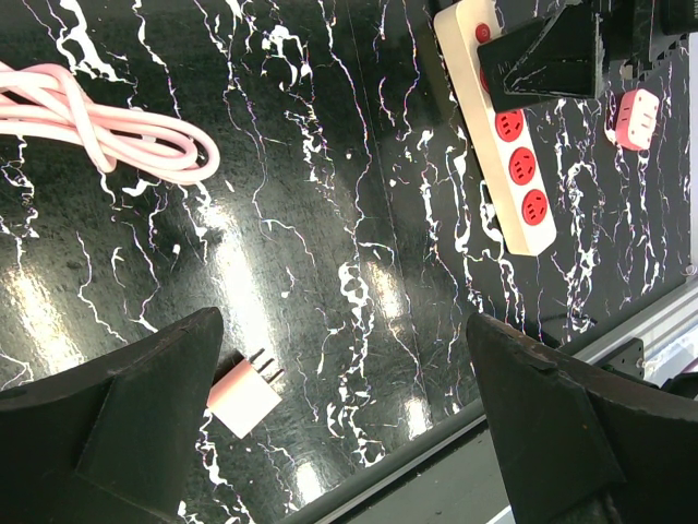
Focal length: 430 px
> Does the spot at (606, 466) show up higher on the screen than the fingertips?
no
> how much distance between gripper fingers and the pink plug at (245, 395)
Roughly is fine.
8 inches
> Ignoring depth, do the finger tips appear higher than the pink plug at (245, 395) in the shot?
yes
